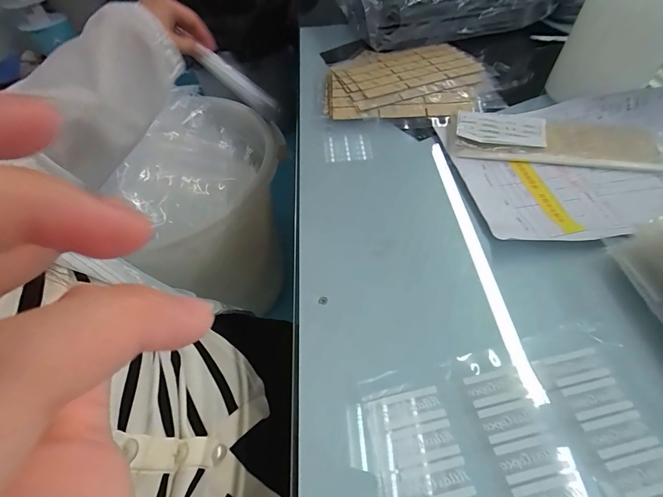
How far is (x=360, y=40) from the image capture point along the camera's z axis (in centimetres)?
57.2

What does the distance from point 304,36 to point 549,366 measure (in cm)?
63.3

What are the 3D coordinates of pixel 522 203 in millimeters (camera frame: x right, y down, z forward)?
(195, -46, 332)

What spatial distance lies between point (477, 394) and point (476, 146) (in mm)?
269

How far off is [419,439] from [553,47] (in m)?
0.644

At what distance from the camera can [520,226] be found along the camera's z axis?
31.1 cm

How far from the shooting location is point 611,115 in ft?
1.329

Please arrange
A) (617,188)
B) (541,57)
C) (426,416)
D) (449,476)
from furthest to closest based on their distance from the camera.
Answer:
(541,57)
(617,188)
(426,416)
(449,476)

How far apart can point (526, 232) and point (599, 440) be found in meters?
0.169

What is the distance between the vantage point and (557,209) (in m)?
0.329

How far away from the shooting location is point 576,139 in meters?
0.361

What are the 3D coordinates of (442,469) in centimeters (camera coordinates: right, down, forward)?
(7.0, 14.0, 20.6)

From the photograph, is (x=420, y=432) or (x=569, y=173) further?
(x=569, y=173)

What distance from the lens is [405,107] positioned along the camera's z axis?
1.400 feet

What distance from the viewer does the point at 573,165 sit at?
355mm

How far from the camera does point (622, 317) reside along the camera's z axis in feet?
0.853

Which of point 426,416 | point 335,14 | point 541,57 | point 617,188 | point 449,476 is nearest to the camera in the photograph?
point 449,476

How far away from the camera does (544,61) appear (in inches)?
22.57

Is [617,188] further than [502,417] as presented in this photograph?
Yes

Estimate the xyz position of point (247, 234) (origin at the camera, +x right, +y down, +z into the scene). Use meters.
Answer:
(-0.265, -0.043, 1.027)

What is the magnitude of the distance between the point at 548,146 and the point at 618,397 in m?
0.263

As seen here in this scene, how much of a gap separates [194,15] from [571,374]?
0.573 m
